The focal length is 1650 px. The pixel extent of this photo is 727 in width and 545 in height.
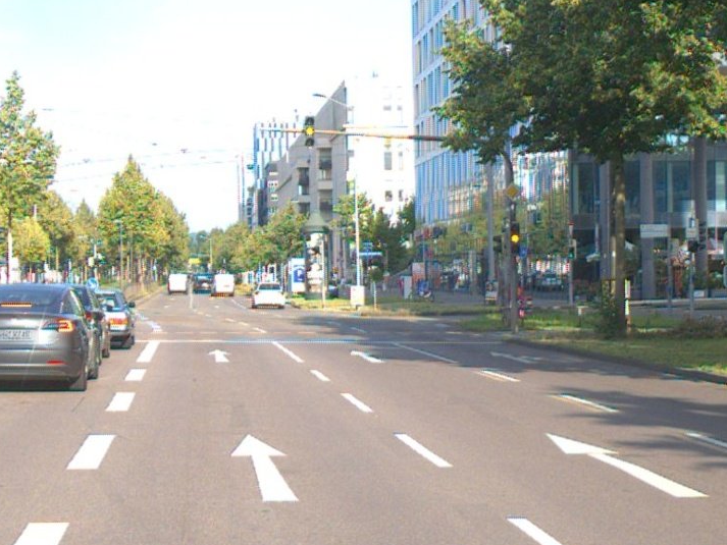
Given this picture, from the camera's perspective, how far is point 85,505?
38.4ft

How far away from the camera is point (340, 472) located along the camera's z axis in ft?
45.4

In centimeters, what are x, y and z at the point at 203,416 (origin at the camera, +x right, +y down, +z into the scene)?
(-196, 168, 2014)

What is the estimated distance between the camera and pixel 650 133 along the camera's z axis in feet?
124

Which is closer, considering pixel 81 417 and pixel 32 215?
pixel 81 417

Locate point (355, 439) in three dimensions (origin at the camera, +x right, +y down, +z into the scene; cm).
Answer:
(-8, 164, 1693)

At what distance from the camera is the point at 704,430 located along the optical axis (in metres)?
18.5

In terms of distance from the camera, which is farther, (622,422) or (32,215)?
(32,215)

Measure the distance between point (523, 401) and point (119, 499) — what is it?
459 inches

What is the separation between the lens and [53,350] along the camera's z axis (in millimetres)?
21951

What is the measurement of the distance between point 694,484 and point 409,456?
3154mm

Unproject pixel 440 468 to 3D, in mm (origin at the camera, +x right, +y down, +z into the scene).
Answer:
(663, 1609, 14202)

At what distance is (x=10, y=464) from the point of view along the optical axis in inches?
575

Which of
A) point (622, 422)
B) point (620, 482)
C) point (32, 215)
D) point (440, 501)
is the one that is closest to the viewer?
point (440, 501)

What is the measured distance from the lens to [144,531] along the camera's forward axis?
34.4 ft

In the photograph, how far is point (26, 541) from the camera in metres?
9.96

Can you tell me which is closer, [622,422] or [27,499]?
[27,499]

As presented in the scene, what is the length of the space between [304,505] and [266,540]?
166cm

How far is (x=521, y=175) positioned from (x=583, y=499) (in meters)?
34.1

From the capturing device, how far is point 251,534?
1026 centimetres

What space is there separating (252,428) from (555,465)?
16.3 ft

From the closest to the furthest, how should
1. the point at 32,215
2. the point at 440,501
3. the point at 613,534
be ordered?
the point at 613,534
the point at 440,501
the point at 32,215

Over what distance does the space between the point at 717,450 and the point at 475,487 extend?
3.91 m
